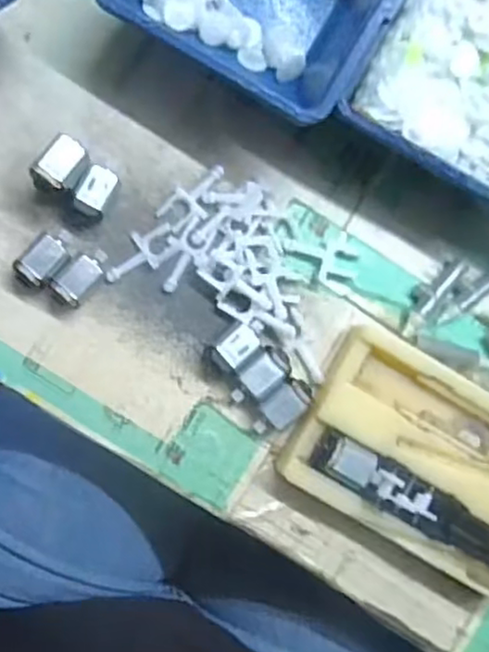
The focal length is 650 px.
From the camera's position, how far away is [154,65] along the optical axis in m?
0.334

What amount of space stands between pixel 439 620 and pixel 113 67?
0.341 metres

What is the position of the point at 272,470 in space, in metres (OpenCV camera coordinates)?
(0.013, 0.075, 0.350)

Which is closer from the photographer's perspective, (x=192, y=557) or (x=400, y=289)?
(x=400, y=289)

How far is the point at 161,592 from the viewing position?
0.442m

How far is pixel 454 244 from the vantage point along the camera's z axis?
14.63 inches

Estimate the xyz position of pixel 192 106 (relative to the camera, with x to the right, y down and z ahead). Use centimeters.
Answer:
(-2.8, -11.5, 34.0)

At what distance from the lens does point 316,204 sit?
0.355 m

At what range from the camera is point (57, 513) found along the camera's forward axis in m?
0.366

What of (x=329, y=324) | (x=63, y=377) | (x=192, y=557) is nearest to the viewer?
(x=63, y=377)

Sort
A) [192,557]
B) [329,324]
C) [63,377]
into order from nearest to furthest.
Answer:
[63,377], [329,324], [192,557]

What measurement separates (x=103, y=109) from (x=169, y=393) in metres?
0.151

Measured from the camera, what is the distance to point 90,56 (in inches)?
12.88

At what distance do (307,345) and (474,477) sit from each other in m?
0.106

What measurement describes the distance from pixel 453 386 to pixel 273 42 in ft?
0.652

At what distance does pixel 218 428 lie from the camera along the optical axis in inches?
13.55

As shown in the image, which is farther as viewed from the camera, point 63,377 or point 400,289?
point 400,289

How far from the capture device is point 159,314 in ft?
1.103

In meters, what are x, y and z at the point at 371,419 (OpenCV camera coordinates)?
(0.062, 0.046, 0.342)

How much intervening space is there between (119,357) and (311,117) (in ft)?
0.485

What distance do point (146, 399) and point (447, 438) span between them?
0.154 meters

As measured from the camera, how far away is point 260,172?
0.346m

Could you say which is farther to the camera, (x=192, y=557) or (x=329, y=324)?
(x=192, y=557)
